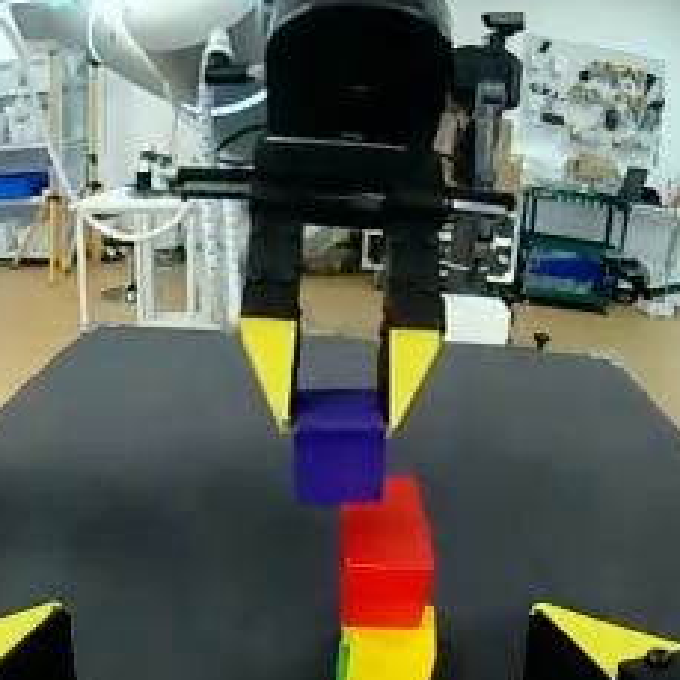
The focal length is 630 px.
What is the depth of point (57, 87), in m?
3.799
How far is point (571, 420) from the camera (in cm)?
59.7
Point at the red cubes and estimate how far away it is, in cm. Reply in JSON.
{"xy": [387, 559], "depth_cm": 21.1}
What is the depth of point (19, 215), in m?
4.208
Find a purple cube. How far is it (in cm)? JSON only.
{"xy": [337, 446], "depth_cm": 20.5}
